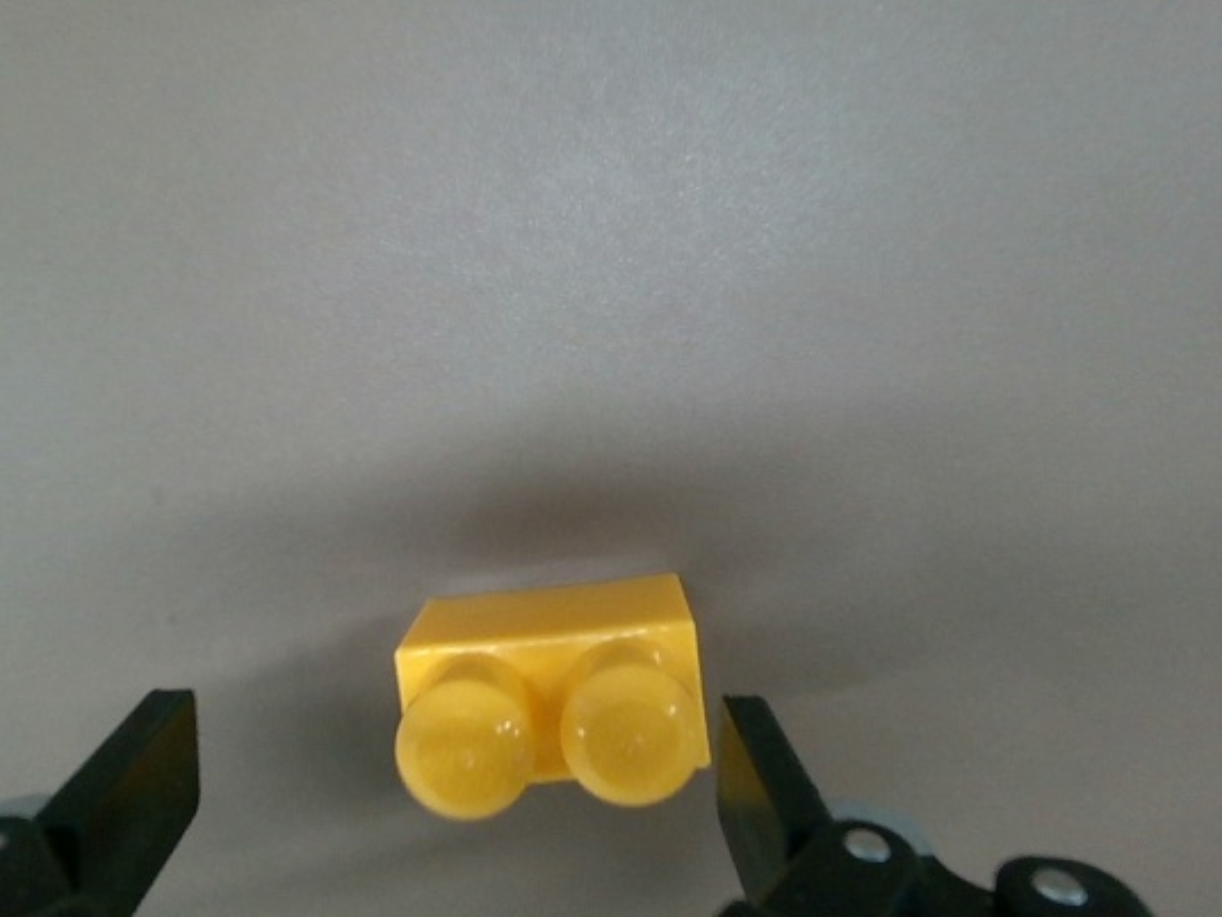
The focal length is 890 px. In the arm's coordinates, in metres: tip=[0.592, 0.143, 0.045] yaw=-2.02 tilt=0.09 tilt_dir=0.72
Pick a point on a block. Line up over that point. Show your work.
Block: at (550, 705)
Going straight down, the gripper lands at: (463, 711)
Error right in the image: about 0.016 m
Error up in the image: about -0.003 m
Image right, in the arm's axes = (cos(yaw), sin(yaw)) = (cos(-2.02), sin(-2.02)) = (-0.434, -0.901)
Image up, in the arm's axes = (-sin(yaw), cos(yaw)) = (0.901, -0.434)
Move = error right * image right + error up * image up = 0.016 * (-0.434, -0.901) + (-0.003) * (0.901, -0.434) = (-0.010, -0.013) m
New position = tip + move = (0.592, 0.143) + (-0.010, -0.013) = (0.582, 0.130) m
Distance to move = sqrt((-0.010)^2 + (-0.013)^2) = 0.016 m
Lined up already (within 0.02 m)? 0.016 < 0.02, so yes
